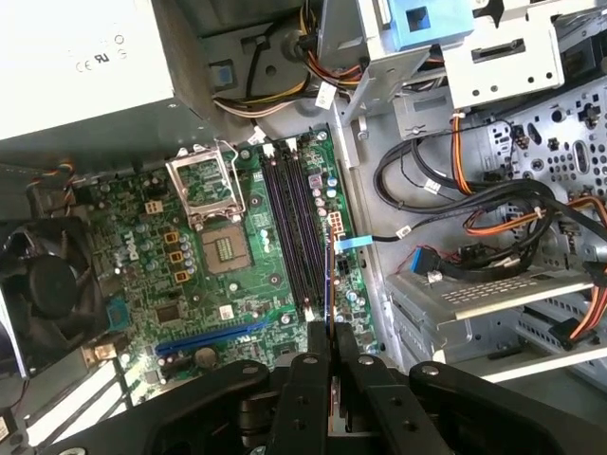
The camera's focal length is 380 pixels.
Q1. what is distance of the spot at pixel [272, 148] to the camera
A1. Around 33.0 centimeters

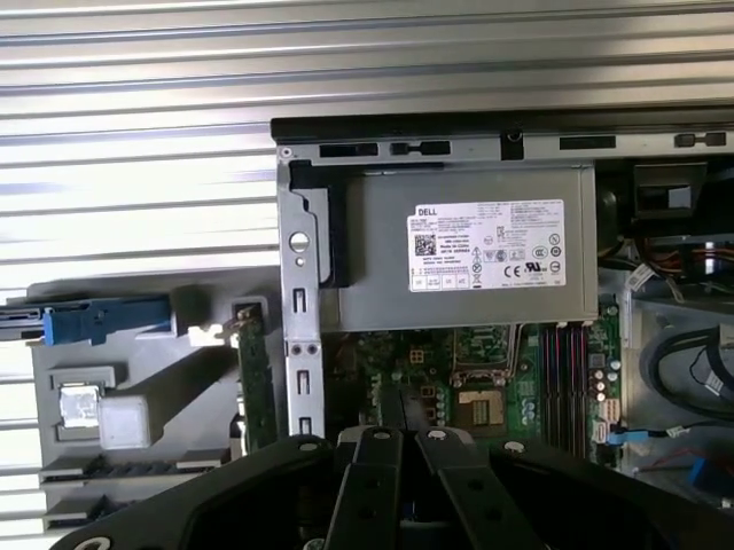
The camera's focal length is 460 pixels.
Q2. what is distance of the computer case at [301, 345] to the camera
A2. Around 20.8 centimeters

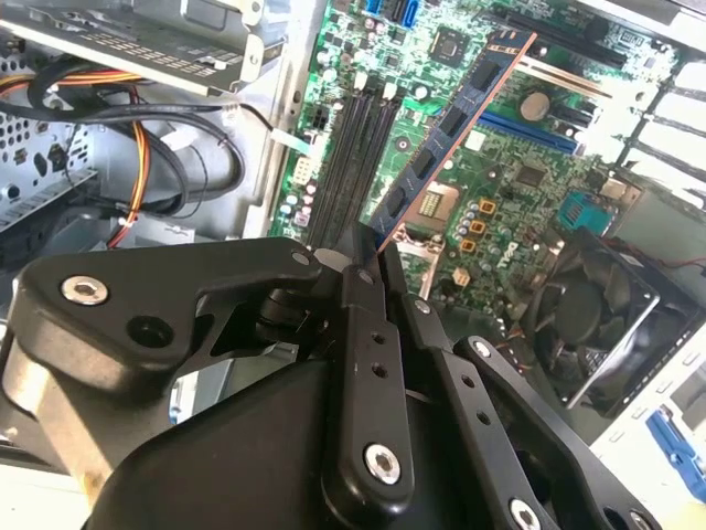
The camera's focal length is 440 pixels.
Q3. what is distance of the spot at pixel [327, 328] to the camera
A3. Around 10.9 centimeters

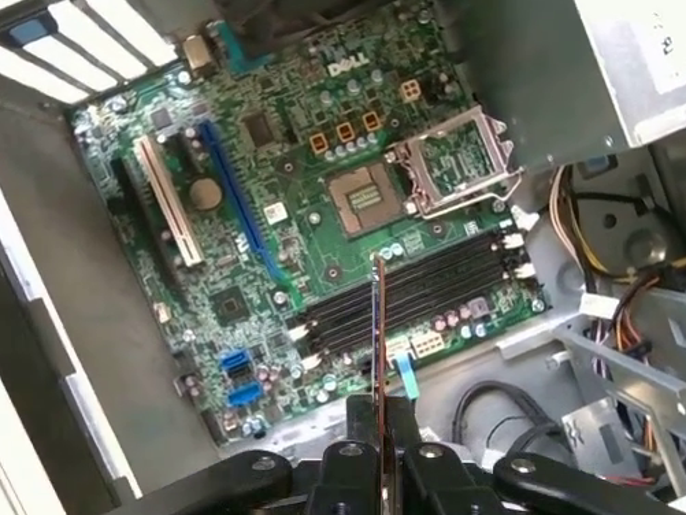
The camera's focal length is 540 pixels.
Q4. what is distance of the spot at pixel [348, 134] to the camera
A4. Around 34.8 centimeters

